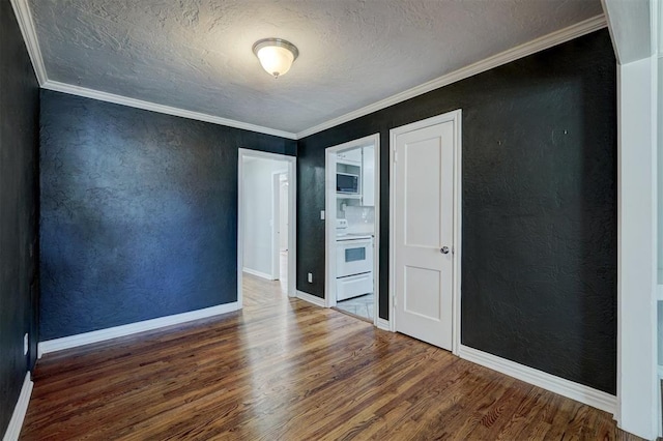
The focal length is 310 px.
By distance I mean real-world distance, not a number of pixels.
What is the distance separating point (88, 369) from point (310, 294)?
2.60 m

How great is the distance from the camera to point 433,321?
300 cm

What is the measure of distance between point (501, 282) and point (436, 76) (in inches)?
73.0

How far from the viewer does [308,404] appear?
2.10 metres

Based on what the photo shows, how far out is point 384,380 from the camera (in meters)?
2.40

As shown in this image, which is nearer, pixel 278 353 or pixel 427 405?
pixel 427 405

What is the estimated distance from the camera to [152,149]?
3.52m

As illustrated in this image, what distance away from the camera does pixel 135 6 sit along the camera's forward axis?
1.88 metres

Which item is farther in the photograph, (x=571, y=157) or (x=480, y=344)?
(x=480, y=344)

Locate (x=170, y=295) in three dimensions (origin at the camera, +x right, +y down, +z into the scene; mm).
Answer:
(-1878, 875, 3654)

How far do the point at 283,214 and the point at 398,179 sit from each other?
13.5ft

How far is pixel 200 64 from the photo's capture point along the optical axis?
8.43 feet

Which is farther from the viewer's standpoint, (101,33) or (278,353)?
(278,353)

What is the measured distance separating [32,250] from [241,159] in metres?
2.32

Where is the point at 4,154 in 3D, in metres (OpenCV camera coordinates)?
(-1.73, -0.35, 1.66)

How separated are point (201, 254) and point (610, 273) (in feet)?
12.7

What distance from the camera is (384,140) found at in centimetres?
345

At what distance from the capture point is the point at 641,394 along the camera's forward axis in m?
1.77

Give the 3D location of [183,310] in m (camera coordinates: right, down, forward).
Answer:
(-1.76, 1.07, 3.74)

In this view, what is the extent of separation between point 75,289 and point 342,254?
3.04 metres

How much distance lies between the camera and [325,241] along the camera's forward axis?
431cm

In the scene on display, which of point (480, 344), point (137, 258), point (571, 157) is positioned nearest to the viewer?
point (571, 157)

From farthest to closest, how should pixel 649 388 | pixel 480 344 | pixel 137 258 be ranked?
pixel 137 258, pixel 480 344, pixel 649 388
